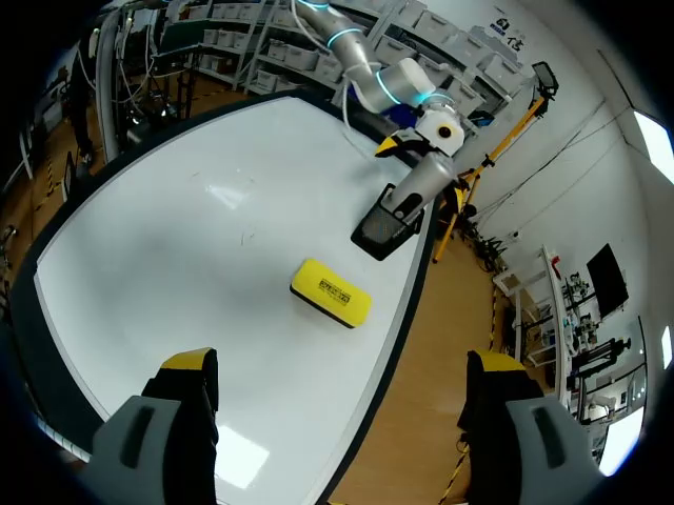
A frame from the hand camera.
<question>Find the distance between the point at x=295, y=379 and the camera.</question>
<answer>It's 0.24 m away.</answer>
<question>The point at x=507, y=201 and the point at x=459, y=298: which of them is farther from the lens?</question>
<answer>The point at x=507, y=201, I'd say.</answer>
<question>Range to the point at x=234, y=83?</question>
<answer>The point at x=234, y=83 sits about 1.82 m away.</answer>
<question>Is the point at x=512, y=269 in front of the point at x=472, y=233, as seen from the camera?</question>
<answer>yes</answer>
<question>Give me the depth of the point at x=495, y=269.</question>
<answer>I'd estimate 2.23 m.</answer>
